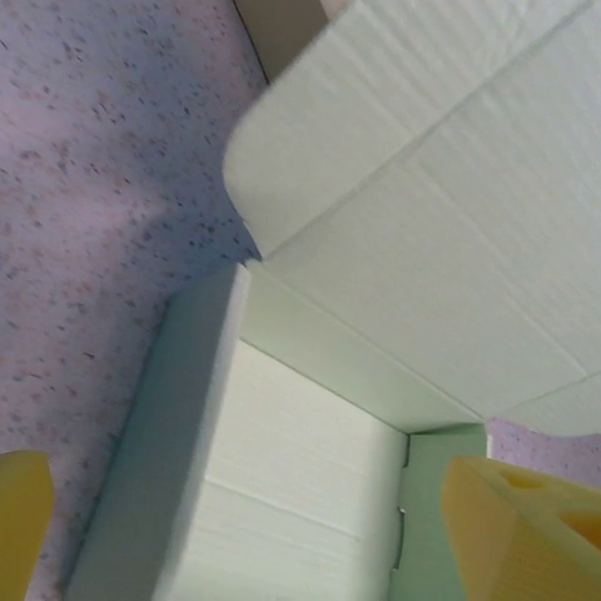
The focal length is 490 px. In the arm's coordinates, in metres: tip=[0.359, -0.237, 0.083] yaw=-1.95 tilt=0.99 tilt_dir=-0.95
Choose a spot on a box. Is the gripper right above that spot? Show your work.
Box: pixel (314, 463)
Spot straight below the gripper: (95, 468)
Offset right in the picture ≈ 0.094 m
Offset up in the picture ≈ 0.001 m
Picture right, in the arm's axes = (cos(yaw), sin(yaw)) = (cos(-1.95), sin(-1.95)) = (-0.370, -0.929)
Picture up, in the arm's axes = (-sin(yaw), cos(yaw)) = (0.929, -0.370)
Move = offset right · picture right + offset up · picture up = 0.094 · (-0.370, -0.929) + 0.001 · (0.929, -0.370) = (-0.034, -0.088) m
New position = tip + move = (0.359, -0.237) + (-0.034, -0.088) = (0.325, -0.325) m
Distance to move = √((-0.034)² + (-0.088)²) = 0.094 m
Lined up (within 0.02 m)? 0.094 ≥ 0.02, so no
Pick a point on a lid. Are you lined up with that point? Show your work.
Lid: pixel (440, 213)
Spot straight below the gripper: (95, 468)
Offset right in the picture ≈ 0.050 m
Offset up in the picture ≈ 0.065 m
Picture right, in the arm's axes = (cos(yaw), sin(yaw)) = (cos(-1.95), sin(-1.95)) = (-0.370, -0.929)
Picture up, in the arm's axes = (-sin(yaw), cos(yaw)) = (0.929, -0.370)
Move = offset right · picture right + offset up · picture up = 0.050 · (-0.370, -0.929) + 0.065 · (0.929, -0.370) = (0.042, -0.071) m
New position = tip + move = (0.359, -0.237) + (0.042, -0.071) = (0.401, -0.308) m
Distance to move = √(0.042² + (-0.071)²) = 0.082 m
Lined up (within 0.02 m)? 0.082 ≥ 0.02, so no
